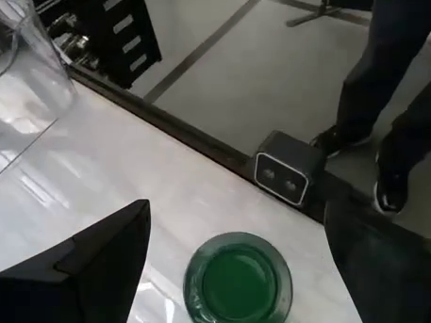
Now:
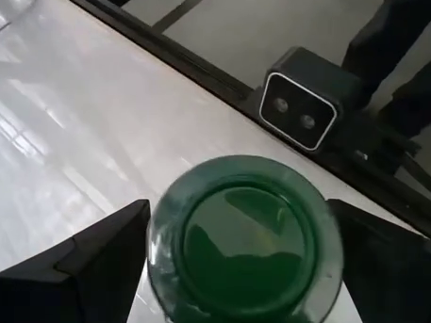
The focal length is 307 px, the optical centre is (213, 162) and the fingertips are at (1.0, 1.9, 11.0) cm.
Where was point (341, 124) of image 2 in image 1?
[316, 186]
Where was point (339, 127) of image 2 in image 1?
[314, 187]
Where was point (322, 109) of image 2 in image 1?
[298, 178]
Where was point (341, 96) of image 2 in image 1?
[310, 169]
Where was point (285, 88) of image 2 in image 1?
[269, 163]
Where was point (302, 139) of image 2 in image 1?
[289, 197]
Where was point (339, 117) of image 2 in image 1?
[310, 183]
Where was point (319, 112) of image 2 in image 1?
[296, 179]
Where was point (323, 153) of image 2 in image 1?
[306, 206]
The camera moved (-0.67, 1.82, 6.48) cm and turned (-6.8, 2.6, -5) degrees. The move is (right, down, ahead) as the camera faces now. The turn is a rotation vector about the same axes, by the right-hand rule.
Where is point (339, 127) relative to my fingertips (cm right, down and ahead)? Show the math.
In image 1: (314, 187)
Lens distortion: small
Corrected for the turn = (314, 187) rotated by (6.8, -2.6, 5) degrees = (297, 158)
Shift in x = 297 - 339 = -42 px
Pixels from centre = 297 - 213 = 84 px
Depth = (focal length × move right - pixels from centre × move ahead) / shift = (307 × (-0.67) - 84 × 6.48) / (-42) = (-205.69 - 544.32) / (-42) = -750.01 / (-42) = 17.9 cm
Right of the camera = (x - centre x) × depth / focal length = (339 - 213) × 17.9 / 307 = 7.3 cm
Down from the camera = (y - centre y) × depth / focal length = (127 - 162) × 17.9 / 307 = -2.0 cm
From the fingertips = (right, down, depth) - fingertips = (7.3, -2.0, 17.9) - (1.0, 1.9, 11.0) = (6.3, -3.9, 6.9) cm
Between the fingers? no
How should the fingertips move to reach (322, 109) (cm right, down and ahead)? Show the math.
In image 1: (298, 178)
Lens distortion: small
Corrected for the turn = (298, 178) rotated by (6.8, -2.6, 5) degrees = (283, 148)
Shift in x = 283 - 322 = -39 px
Pixels from centre = 283 - 213 = 70 px
Depth = (focal length × move right - pixels from centre × move ahead) / shift = (307 × (-0.67) - 70 × 6.48) / (-39) = (-205.69 - 453.6) / (-39) = -659.29 / (-39) = 16.9 cm
Right of the camera = (x - centre x) × depth / focal length = (322 - 213) × 16.9 / 307 = 6.0 cm
Down from the camera = (y - centre y) × depth / focal length = (109 - 162) × 16.9 / 307 = -2.9 cm
From the fingertips = (right, down, depth) - fingertips = (6.0, -2.9, 16.9) - (1.0, 1.9, 11.0) = (5.0, -4.8, 5.9) cm
Between the fingers? no
